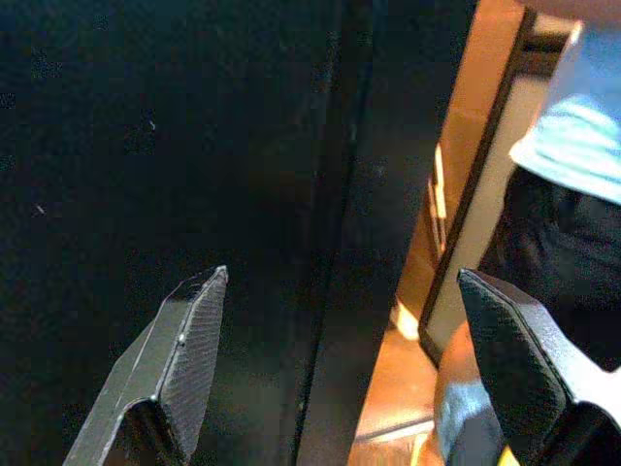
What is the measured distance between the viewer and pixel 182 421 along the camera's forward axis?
0.244ft

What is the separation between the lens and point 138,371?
7.1 centimetres

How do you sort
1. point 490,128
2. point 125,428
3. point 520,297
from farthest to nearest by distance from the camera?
point 490,128, point 520,297, point 125,428

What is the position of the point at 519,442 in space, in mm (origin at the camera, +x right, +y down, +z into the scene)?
(42, 43, 79)

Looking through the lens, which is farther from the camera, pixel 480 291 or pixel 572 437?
pixel 480 291

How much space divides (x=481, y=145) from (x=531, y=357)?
36.96 inches

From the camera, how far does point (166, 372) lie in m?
0.07

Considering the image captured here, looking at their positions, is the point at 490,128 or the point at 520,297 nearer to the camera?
the point at 520,297

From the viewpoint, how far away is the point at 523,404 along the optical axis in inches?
3.06

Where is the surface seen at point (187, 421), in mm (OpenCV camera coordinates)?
(-24, 38, 77)

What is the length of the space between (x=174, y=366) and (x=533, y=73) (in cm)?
97.8

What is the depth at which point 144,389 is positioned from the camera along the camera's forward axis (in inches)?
2.65

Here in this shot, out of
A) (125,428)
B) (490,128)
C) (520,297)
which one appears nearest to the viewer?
(125,428)

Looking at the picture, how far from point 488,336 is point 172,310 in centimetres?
7.3

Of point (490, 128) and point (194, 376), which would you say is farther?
point (490, 128)

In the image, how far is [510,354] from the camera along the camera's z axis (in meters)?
0.08

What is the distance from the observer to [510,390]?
8.3 centimetres

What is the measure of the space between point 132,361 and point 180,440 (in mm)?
17

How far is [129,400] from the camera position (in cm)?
6.6

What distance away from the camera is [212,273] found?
107 millimetres

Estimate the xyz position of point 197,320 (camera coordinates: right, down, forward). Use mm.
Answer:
(-25, 20, 85)
